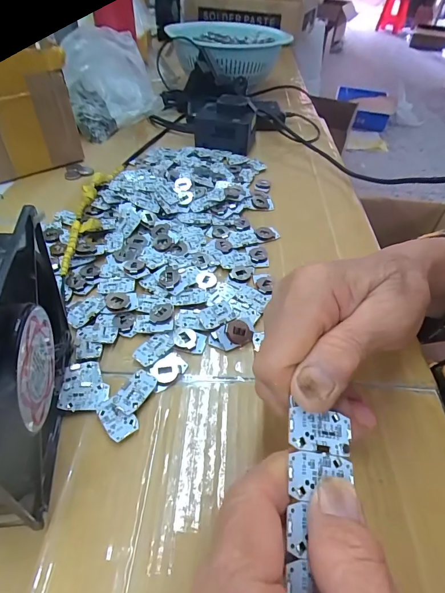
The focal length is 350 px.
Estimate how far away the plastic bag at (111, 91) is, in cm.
47.5
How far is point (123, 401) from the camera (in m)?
0.218
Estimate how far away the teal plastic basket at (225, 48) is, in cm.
64.6
